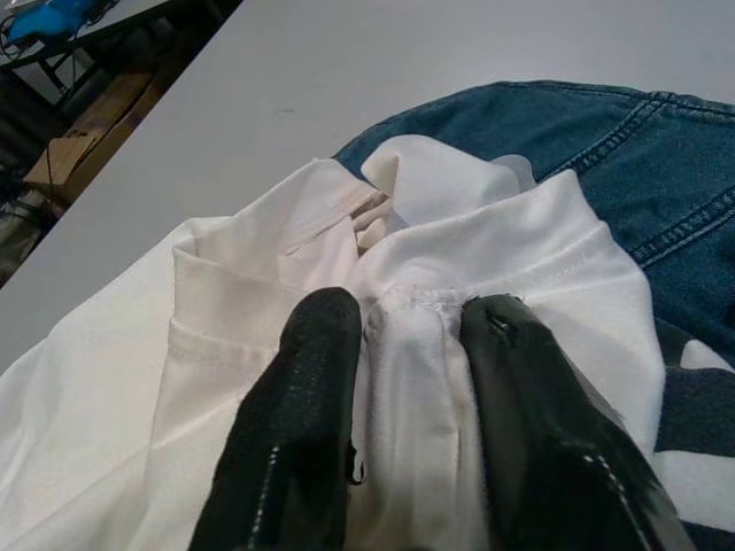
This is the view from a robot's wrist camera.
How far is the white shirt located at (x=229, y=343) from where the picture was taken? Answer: Approx. 11.6 cm
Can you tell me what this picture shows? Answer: Two dark gripper fingers are at a fold of white cloth on a pale grey table, with blue denim and a dark-and-white fabric lying beside it.
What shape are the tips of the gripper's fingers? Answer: The fingertips are rounded.
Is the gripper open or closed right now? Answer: It is partly closed, with its two dark fingers on either side of a fold of white fabric.
